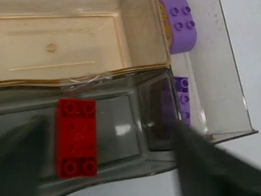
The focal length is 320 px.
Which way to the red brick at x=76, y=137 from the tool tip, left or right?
left
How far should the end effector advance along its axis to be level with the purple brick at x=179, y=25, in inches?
7.1 inches
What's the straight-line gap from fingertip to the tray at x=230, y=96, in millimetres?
215 millimetres
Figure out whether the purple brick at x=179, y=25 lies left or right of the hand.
right
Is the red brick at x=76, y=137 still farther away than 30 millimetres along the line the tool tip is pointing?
yep
